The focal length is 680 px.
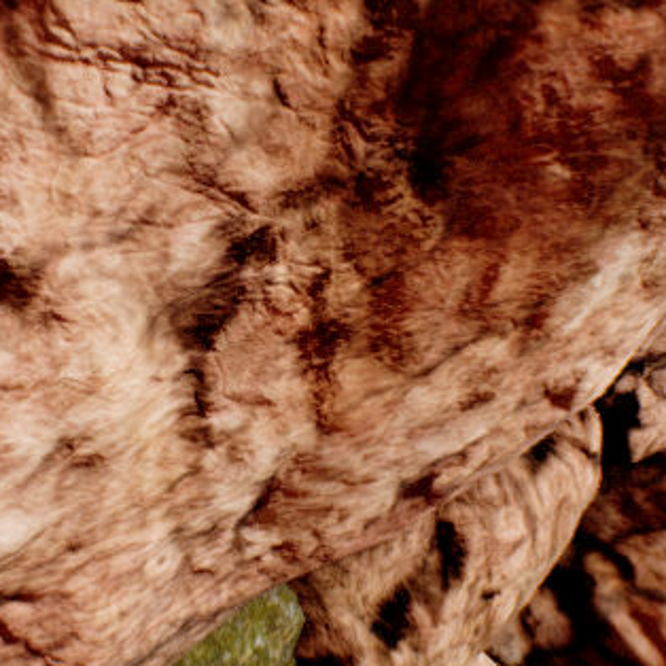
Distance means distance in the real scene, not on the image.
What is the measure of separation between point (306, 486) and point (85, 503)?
0.93 metres

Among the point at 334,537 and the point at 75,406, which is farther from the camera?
the point at 334,537

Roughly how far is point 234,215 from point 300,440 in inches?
39.1

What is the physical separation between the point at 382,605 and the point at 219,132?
3.15 meters

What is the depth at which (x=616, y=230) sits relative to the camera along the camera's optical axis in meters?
2.29

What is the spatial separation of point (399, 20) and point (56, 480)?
1673 millimetres

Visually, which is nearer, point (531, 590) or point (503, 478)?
point (503, 478)

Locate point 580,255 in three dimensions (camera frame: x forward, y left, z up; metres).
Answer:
(2.35, -0.78, 0.25)

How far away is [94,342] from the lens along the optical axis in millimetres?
1876

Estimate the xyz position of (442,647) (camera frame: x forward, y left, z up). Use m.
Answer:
(4.20, -0.62, -1.89)

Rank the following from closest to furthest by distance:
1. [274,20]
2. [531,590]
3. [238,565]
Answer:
[274,20] < [238,565] < [531,590]

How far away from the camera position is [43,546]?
2238mm

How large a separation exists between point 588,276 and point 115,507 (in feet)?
5.93

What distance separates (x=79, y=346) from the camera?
6.10 feet

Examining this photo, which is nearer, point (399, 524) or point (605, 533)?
point (399, 524)

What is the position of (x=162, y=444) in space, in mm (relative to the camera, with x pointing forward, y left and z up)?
(2275, 598, -385)

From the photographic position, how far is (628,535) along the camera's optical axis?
5.76 m

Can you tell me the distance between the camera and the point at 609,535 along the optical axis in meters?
5.78

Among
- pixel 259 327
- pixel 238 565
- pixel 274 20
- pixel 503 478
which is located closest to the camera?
pixel 274 20

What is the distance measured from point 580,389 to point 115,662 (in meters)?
2.28

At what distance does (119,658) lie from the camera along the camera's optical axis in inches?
111

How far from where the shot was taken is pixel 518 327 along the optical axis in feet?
8.30

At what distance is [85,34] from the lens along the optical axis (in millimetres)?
1556
